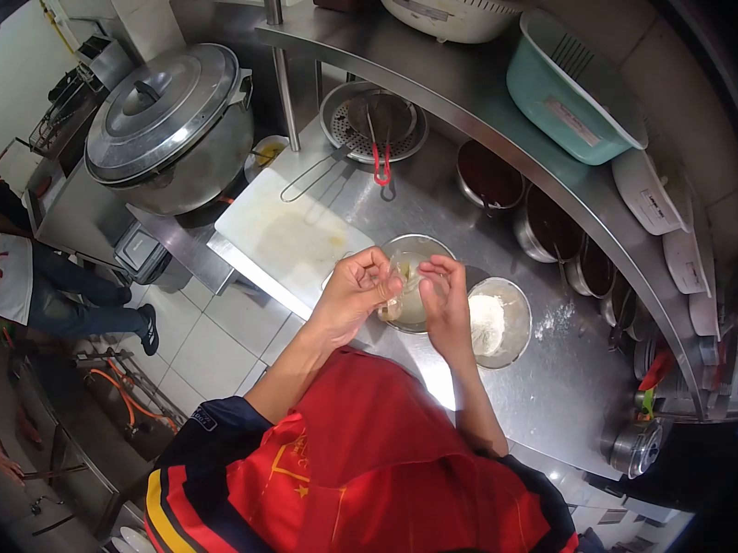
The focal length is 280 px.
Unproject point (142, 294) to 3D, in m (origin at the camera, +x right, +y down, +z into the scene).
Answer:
(-1.325, 0.133, 1.283)

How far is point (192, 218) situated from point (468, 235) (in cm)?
82.8

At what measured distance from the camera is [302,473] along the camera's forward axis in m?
0.188

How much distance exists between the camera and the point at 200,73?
455mm

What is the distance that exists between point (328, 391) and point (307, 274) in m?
0.299

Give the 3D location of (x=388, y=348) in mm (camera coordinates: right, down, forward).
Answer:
(43, 151, 587)

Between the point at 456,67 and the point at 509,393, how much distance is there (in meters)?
0.700

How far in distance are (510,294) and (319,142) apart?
604 mm

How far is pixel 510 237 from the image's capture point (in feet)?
2.176

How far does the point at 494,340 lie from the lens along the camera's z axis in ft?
1.906

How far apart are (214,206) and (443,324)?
77.3 centimetres

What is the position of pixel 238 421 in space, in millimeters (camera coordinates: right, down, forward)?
(-173, 204, 323)

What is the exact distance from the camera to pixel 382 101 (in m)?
0.634

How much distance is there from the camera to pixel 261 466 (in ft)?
0.610

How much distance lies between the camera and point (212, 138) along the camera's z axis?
52.1 centimetres

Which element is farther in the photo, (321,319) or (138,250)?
(138,250)

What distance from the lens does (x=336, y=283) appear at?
0.325m

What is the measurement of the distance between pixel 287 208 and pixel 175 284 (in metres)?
1.183

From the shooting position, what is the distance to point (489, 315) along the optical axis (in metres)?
0.605
